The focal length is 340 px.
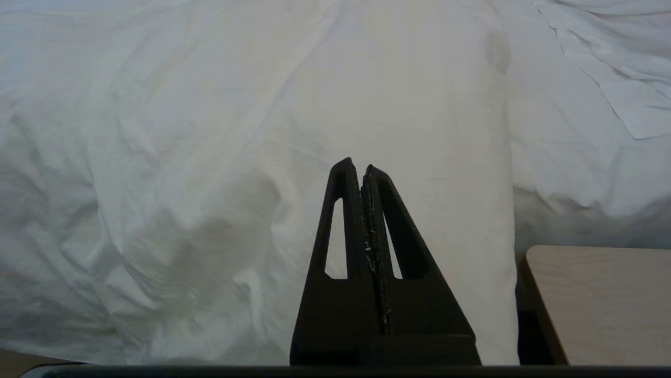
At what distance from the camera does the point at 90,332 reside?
0.454 metres

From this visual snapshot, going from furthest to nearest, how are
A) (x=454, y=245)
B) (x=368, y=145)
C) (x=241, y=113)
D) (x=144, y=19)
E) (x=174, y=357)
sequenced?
1. (x=144, y=19)
2. (x=174, y=357)
3. (x=241, y=113)
4. (x=368, y=145)
5. (x=454, y=245)

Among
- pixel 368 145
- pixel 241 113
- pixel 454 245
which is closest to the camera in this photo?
pixel 454 245

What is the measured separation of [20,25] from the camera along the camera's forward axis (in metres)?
0.499

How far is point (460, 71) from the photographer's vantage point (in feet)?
1.011

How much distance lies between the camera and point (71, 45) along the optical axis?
44.5 centimetres

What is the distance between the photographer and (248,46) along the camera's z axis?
37.2cm

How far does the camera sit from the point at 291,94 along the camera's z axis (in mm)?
319

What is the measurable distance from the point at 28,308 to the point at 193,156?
0.346 metres

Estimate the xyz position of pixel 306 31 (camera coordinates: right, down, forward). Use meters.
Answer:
(-0.035, -0.178, 0.379)

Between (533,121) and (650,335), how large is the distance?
0.711 ft

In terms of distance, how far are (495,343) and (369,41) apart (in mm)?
292

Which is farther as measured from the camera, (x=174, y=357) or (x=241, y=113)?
(x=174, y=357)

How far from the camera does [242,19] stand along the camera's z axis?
0.411 m

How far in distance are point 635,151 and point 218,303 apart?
43.0cm

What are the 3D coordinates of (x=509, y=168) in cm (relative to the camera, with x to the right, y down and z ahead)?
(14.8, -2.0, 29.3)

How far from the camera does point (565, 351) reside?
10.18 inches

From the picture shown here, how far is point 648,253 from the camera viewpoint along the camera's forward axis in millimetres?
319

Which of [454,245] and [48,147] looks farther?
[48,147]

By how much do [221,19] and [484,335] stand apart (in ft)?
1.420

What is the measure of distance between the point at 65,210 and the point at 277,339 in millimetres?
289

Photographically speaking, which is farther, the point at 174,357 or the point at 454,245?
the point at 174,357

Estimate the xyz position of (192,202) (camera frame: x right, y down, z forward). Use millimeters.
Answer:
(-127, 10, 298)
